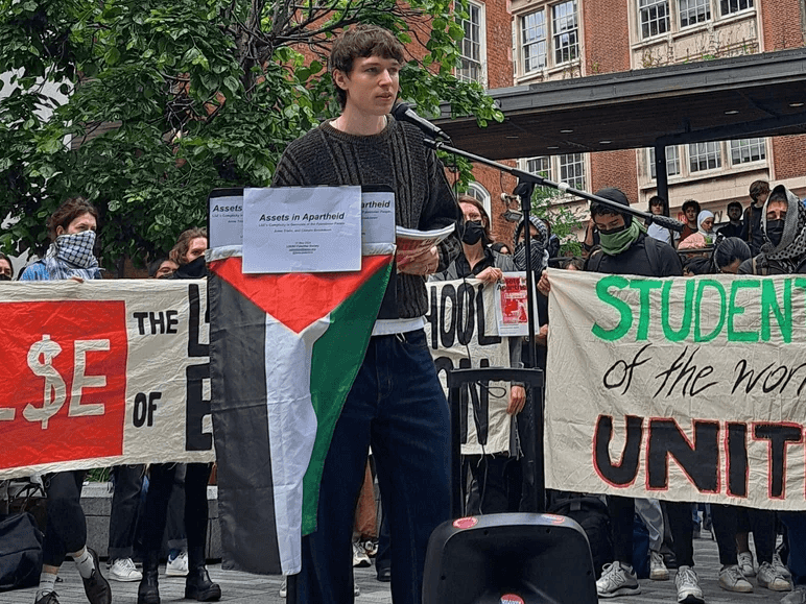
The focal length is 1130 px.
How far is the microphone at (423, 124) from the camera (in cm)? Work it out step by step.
Edge pixels: (392, 106), (451, 141)
Physical span across the view: about 24.0 cm
Span in the image = sqrt((451 - 392)^2 + (141 - 106)^2) = 69 px
Distance = focal length * physical span / span in the image = 1130 * 24.0 / 69 = 393.0 cm
